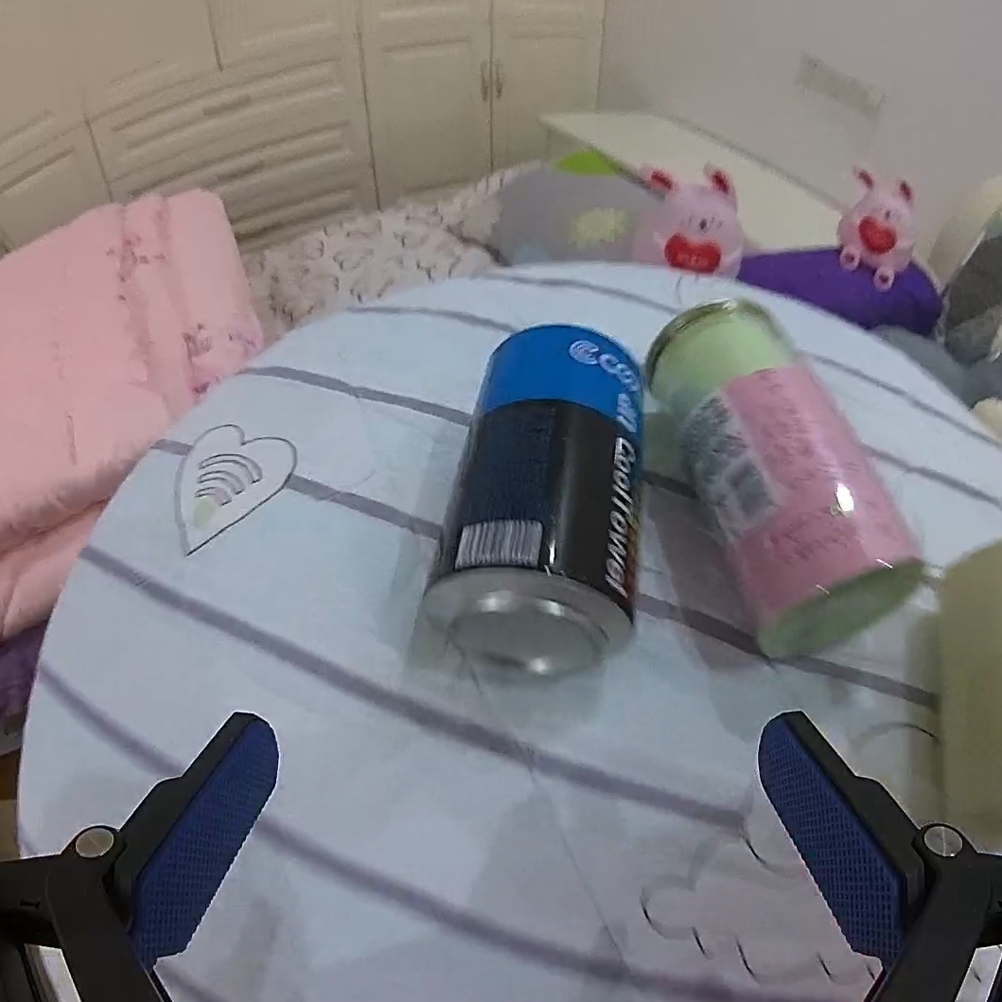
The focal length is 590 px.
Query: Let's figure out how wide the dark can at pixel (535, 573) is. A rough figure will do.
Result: 0.06 m
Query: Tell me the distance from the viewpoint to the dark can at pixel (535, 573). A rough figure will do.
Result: 0.15 m
